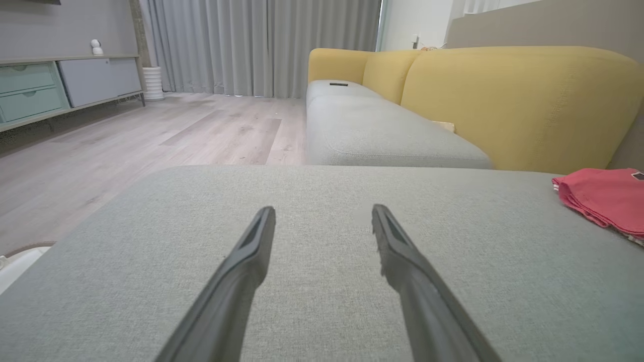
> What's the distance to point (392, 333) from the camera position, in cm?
Roughly 20.7cm from the viewpoint.
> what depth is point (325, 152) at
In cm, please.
The camera is 77.5cm from point (325, 152).
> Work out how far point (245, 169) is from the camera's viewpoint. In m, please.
About 0.485m.
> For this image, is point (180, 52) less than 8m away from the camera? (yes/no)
yes
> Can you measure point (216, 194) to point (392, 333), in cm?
roughly 30.5cm
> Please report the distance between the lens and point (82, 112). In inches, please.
Its depth is about 85.9in.
